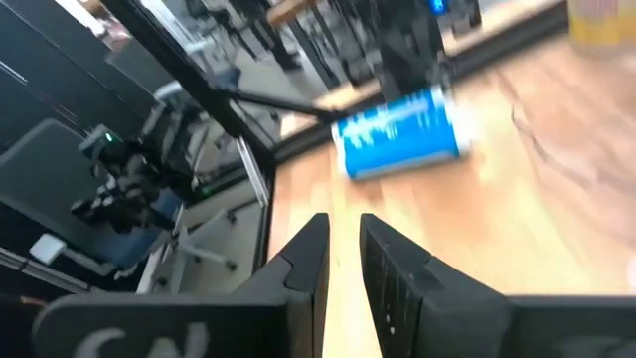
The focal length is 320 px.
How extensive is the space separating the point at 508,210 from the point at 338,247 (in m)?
0.246

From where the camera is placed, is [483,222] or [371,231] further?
[483,222]

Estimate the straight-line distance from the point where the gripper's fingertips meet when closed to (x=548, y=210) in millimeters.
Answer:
380

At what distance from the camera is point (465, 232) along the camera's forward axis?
0.419 m

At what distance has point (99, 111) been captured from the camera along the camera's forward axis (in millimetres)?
2173

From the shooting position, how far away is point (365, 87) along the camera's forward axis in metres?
0.752

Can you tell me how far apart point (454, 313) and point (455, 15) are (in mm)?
460

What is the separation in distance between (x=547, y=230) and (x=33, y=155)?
6.853ft

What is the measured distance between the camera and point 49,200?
5.257ft

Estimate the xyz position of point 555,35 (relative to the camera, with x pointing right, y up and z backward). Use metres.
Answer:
(0.405, 0.242, -0.543)

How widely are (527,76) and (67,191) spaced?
6.643 ft

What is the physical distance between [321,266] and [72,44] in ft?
9.476

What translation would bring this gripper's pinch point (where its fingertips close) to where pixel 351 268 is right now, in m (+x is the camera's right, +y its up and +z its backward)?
(0.042, -0.116, -0.371)

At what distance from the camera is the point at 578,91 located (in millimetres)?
453

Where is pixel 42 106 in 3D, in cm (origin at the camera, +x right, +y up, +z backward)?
(-167.1, 43.7, -195.9)

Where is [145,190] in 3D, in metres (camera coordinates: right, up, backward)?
(-0.344, -0.024, -0.652)

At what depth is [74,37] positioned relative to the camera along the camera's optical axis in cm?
224.6

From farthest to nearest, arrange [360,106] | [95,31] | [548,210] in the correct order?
1. [95,31]
2. [360,106]
3. [548,210]

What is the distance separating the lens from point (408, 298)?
71mm

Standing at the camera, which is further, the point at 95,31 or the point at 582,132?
the point at 95,31

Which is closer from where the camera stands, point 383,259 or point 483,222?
point 383,259

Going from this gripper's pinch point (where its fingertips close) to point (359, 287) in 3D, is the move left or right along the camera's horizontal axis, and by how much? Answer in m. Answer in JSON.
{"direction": "right", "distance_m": 0.050}

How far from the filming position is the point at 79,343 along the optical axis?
3.6 cm

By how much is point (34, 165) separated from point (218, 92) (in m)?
1.560

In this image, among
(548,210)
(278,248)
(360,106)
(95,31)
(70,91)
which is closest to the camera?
(548,210)

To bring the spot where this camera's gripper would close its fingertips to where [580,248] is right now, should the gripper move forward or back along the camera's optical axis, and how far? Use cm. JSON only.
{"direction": "forward", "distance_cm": 23.0}

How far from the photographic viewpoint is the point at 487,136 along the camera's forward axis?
49.3 centimetres
